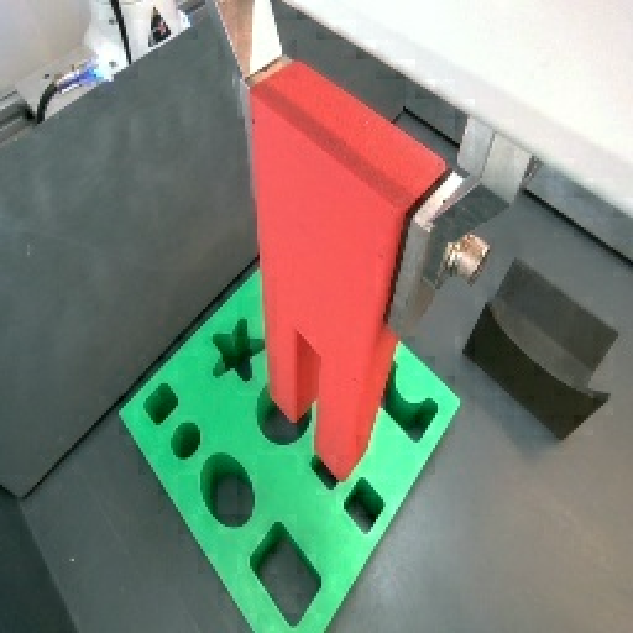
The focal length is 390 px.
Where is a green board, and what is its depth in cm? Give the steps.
Pixel: (295, 473)
Endpoints: (148, 378), (386, 525)
Span in pixels = √((386 − 148)² + (525 − 378)²) = 280 px
True span ≈ 23.9 cm
Distance = focal length × true span / span in pixels = 390 × 23.9 / 280 = 33.3 cm
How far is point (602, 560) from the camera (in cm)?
34.7
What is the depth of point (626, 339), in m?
0.442
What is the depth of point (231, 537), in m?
0.312
